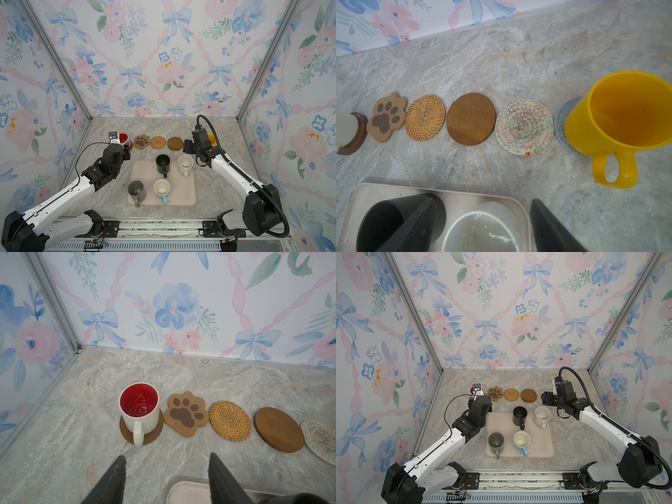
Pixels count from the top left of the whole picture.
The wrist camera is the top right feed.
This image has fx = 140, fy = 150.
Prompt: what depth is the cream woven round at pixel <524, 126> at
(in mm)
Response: It's 275 millimeters away.

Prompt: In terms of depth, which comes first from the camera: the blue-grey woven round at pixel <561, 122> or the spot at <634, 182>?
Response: The spot at <634, 182> is in front.

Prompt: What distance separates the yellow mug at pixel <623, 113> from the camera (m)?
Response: The yellow mug at pixel <623, 113> sits about 0.234 meters away.

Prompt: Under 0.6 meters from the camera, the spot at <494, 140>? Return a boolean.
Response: True

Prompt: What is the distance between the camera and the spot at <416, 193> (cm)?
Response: 26.1 centimeters from the camera.

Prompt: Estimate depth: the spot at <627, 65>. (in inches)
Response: 11.7 inches or so.

